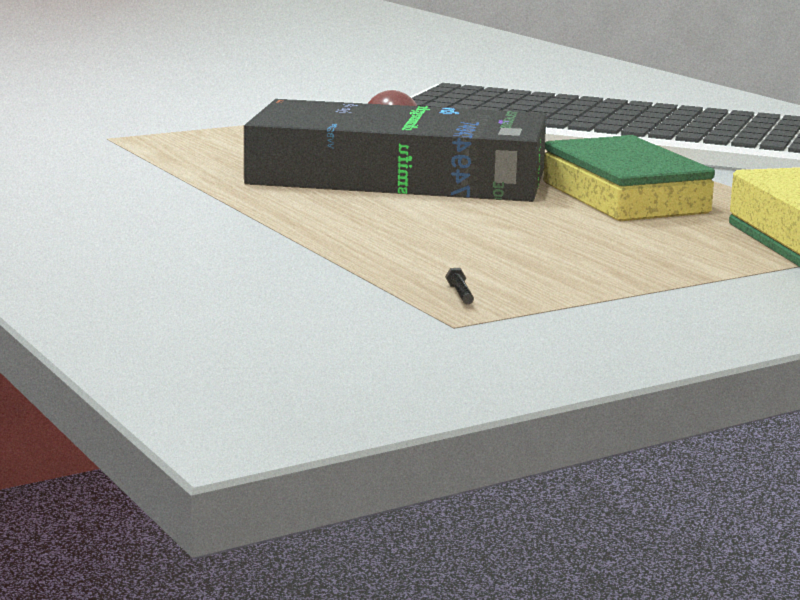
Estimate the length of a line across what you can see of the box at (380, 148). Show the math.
Physical size: about 18.7 cm
Edge pixels: (243, 141), (543, 157)
Size in pixels = sqrt((543 - 243)^2 + (157 - 141)^2) = 300 px
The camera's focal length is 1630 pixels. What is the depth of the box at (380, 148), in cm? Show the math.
Depth = focal length * physical size / size in pixels = 1630 * 18.7 / 300 = 101.6 cm
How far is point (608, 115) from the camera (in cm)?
117.8
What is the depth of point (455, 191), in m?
1.006
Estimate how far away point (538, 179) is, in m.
1.030
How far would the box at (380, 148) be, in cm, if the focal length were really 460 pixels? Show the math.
Depth = focal length * physical size / size in pixels = 460 * 18.7 / 300 = 28.7 cm
